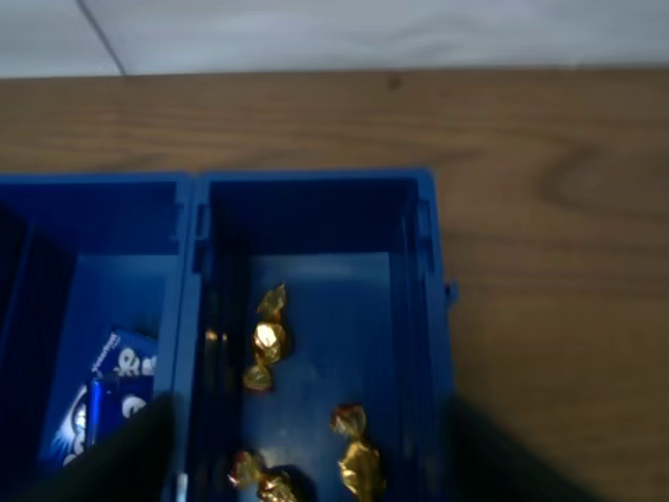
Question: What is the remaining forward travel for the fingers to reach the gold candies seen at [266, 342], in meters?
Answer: 0.111

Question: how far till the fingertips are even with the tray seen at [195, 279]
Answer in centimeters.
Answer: 7.7

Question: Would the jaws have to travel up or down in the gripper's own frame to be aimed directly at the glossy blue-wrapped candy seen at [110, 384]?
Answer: down

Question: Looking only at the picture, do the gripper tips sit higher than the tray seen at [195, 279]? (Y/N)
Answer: N

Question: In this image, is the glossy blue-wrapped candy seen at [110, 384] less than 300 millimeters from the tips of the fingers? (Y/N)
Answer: Y

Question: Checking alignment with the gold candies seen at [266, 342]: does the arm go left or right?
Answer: left

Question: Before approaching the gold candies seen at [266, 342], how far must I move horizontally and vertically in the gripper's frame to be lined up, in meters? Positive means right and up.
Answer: -0.027, -0.076

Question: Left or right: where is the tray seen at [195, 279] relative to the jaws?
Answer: left

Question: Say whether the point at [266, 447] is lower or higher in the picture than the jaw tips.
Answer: lower

